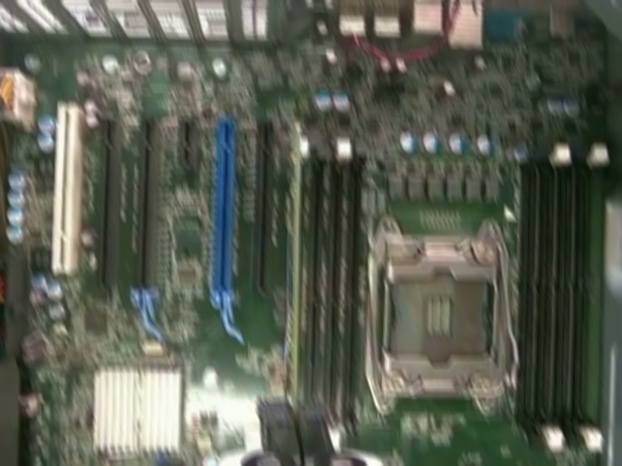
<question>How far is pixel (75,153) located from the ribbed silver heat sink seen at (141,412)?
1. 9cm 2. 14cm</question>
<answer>2.</answer>
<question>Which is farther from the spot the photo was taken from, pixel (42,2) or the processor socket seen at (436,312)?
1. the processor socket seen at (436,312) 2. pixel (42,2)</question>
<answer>1.</answer>
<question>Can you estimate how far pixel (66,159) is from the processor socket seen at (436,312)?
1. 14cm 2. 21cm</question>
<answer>2.</answer>
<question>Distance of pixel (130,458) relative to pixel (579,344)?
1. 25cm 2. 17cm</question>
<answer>1.</answer>
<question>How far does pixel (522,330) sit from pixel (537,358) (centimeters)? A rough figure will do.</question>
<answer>2cm</answer>
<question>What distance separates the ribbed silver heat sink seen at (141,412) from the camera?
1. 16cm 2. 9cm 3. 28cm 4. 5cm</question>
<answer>3.</answer>
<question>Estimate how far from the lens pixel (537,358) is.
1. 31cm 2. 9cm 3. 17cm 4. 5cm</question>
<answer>1.</answer>
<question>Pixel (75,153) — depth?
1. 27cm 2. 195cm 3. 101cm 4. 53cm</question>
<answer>1.</answer>
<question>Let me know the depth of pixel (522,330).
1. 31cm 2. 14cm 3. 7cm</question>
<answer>1.</answer>
